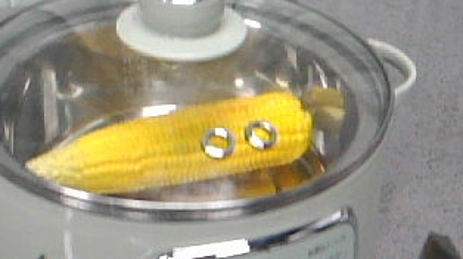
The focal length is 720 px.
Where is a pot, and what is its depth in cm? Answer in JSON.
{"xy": [171, 187], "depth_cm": 42.9}
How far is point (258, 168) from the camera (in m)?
0.42
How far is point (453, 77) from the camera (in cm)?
69.4
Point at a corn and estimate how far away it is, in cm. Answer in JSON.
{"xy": [176, 146], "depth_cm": 43.1}
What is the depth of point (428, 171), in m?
0.57
